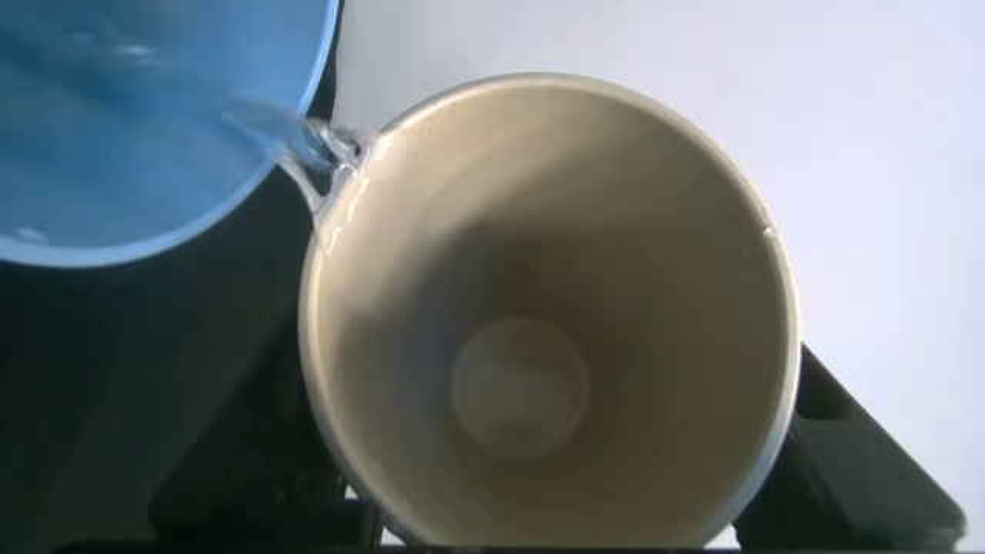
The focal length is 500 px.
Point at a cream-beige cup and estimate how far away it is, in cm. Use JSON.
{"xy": [647, 277], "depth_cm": 11.0}
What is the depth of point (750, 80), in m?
0.32
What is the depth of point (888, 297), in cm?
33.3
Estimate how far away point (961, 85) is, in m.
0.35
